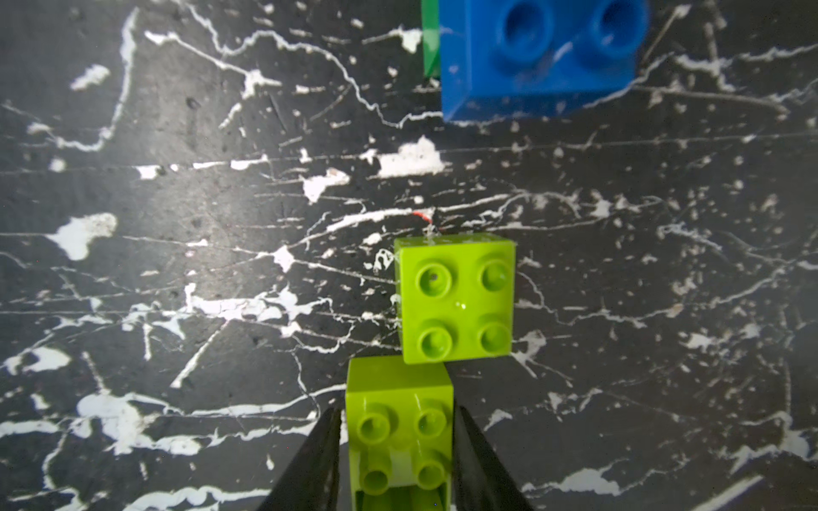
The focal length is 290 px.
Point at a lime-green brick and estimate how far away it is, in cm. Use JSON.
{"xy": [456, 272], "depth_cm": 7.7}
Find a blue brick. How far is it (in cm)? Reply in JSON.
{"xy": [532, 57], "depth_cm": 4.7}
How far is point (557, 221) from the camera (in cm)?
9.8
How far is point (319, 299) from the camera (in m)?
0.096
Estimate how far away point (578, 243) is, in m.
0.100
